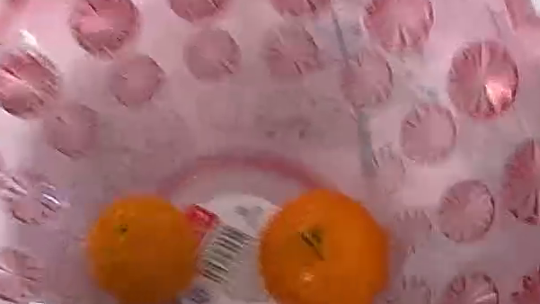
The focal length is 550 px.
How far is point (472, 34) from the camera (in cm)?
18.3
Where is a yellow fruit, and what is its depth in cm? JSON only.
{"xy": [140, 240], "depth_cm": 18.7}
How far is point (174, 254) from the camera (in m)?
0.190
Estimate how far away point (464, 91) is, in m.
0.188
